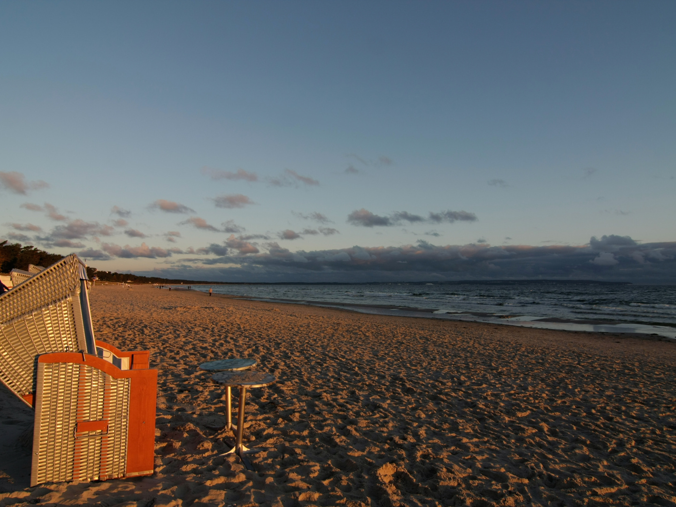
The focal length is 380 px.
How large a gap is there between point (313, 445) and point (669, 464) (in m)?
3.64

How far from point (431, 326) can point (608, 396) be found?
10.0 m

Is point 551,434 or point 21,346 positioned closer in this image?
point 21,346

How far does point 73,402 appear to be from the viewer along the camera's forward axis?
2.59 m

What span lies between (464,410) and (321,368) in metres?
2.88

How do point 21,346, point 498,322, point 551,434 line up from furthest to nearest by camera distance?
point 498,322 → point 551,434 → point 21,346

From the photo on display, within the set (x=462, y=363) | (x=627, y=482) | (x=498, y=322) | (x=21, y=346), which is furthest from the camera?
(x=498, y=322)

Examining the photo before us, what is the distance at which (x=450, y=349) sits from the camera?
10168mm

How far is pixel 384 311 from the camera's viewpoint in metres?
26.0

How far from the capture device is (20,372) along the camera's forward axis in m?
2.65

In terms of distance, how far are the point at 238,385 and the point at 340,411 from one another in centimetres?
221

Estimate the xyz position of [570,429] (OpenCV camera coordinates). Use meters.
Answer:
(2.85, 2.17, 4.71)

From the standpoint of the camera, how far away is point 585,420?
5044 mm

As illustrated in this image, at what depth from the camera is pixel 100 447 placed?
9.04 ft

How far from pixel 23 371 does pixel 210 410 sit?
7.74ft

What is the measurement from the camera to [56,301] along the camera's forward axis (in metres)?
2.73

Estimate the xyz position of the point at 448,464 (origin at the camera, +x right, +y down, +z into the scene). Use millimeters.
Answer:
(1042, 2003, 3602)

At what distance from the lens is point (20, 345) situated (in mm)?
2655

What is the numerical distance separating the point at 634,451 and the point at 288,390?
4218 millimetres

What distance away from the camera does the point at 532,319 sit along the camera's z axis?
22.5 metres

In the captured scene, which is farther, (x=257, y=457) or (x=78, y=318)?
(x=257, y=457)

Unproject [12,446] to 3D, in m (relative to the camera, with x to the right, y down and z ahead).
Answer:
(-2.80, 1.67, 3.15)
